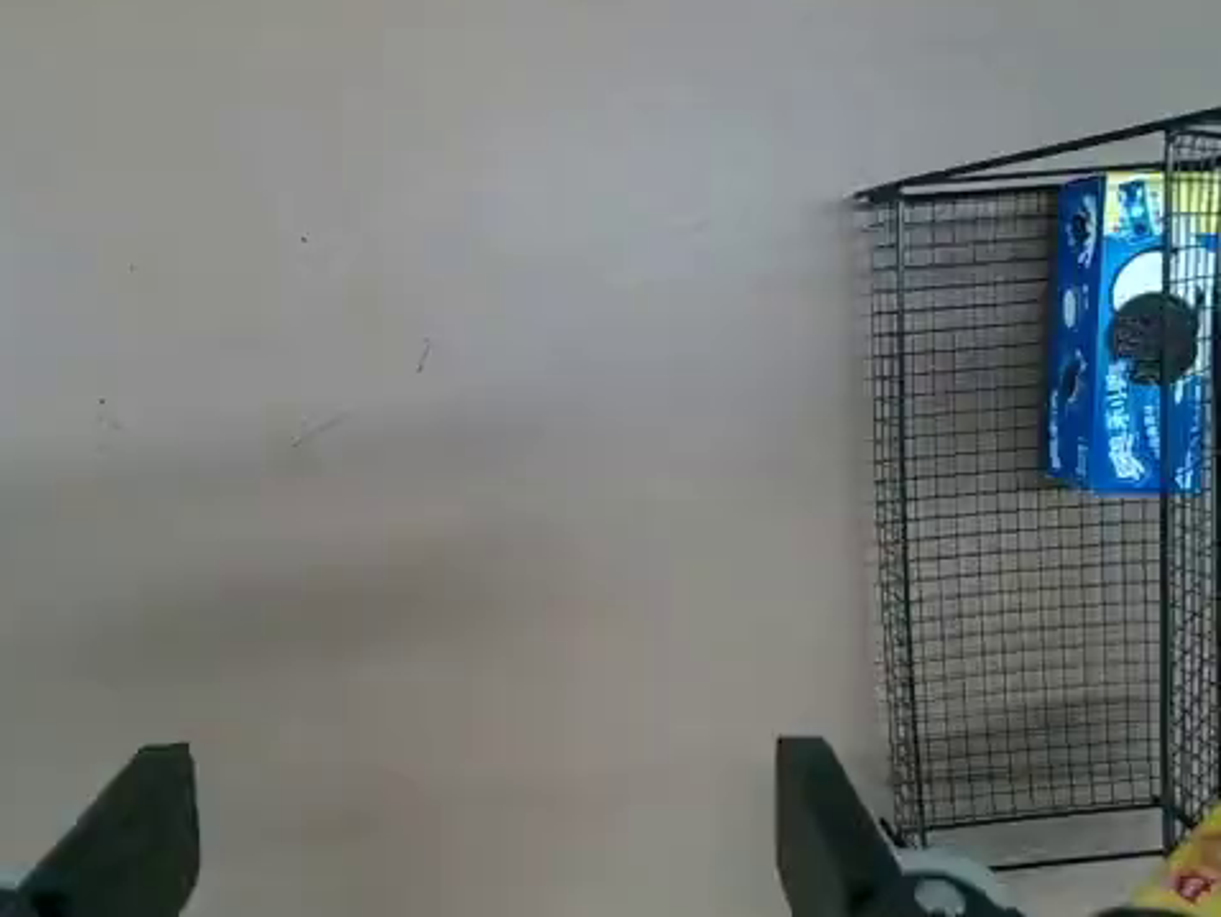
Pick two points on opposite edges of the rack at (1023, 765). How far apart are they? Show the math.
Actual span ≈ 41.8 cm
Opposite edges: (1109, 135), (1141, 808)
Span in pixels = sqrt((1141 - 1109)^2 + (808 - 135)^2) = 674 px
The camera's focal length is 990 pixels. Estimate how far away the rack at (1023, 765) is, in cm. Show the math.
Distance = focal length * actual span / span in pixels = 990 * 41.8 / 674 = 61.4 cm
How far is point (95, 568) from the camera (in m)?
0.59
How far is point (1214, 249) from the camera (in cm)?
52.3
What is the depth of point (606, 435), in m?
0.59
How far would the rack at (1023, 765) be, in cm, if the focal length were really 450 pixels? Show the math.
Distance = focal length * actual span / span in pixels = 450 * 41.8 / 674 = 27.9 cm
